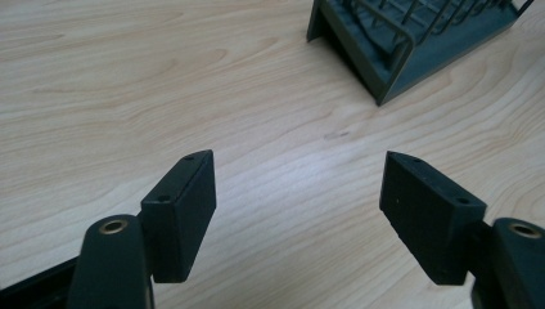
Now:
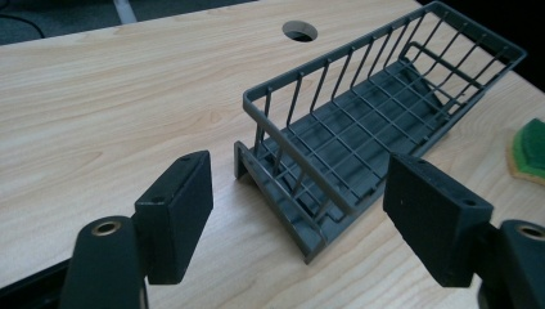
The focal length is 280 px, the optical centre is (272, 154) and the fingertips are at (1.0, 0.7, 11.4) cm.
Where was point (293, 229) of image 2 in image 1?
[368, 68]
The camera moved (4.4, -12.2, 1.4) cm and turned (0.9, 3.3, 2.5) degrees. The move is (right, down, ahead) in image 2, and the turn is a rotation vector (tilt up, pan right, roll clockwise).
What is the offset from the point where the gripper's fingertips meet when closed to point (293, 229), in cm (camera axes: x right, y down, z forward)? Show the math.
Same point in image 1: (368, 68)
Lens distortion: small
With the camera's turn undone = (368, 68) rotated by (-0.9, -3.3, -2.5) degrees = (346, 71)
Parallax in y = 71 - 229 = -158 px
Pixels from centre = 71 - 154 = -83 px
Depth = (focal length * move down - pixels from centre * move ahead) / parallax = (280 * (-12.2) - (-83) * 1.4) / (-158) = (-3416 - (-116.2)) / (-158) = -3299.8 / (-158) = 20.9 cm
Right of the camera = (x - centre x) * depth / focal length = (293 - 272) * 20.9 / 280 = 1.6 cm
Down from the camera = (y - centre y) * depth / focal length = (229 - 154) * 20.9 / 280 = 5.6 cm
Offset = (right, down, depth) - fingertips = (1.6, 5.6, 20.9) - (1.0, 0.7, 11.4) = (0.6, 4.9, 9.5) cm
Between the fingers? no
